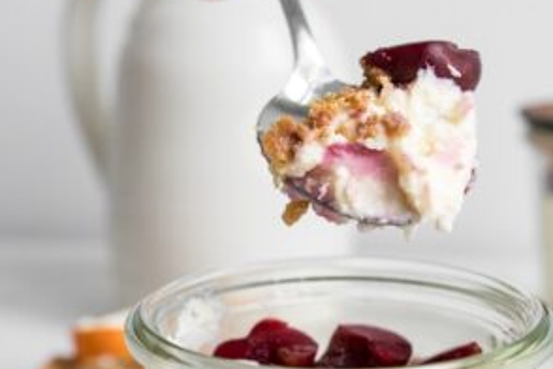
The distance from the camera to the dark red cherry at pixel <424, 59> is 43 cm.
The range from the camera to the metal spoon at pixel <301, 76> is 50 cm.
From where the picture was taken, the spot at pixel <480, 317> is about 47 cm away.
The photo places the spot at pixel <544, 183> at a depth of 72 cm.
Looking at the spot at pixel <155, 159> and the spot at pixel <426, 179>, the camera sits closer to the spot at pixel <426, 179>.
